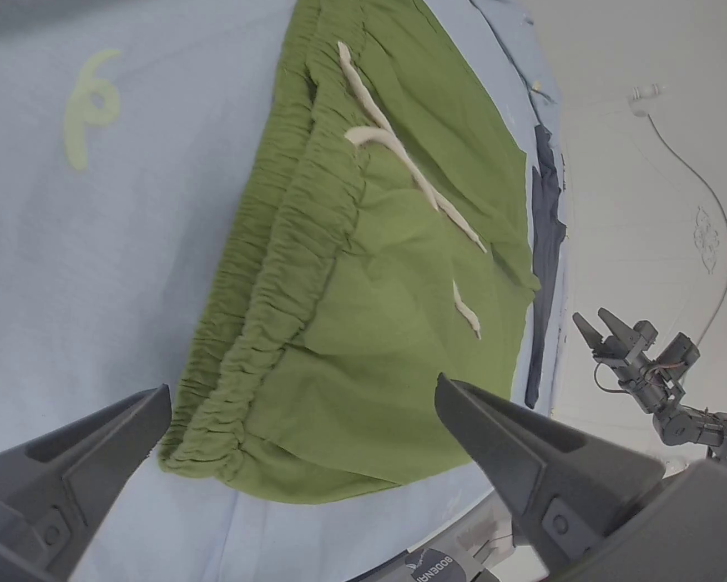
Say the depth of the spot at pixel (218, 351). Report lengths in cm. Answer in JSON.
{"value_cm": 10.3}
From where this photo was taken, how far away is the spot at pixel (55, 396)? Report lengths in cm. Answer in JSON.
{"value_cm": 6.5}
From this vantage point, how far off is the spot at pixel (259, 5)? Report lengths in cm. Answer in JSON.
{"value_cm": 10.6}
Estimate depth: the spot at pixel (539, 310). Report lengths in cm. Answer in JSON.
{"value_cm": 56.9}
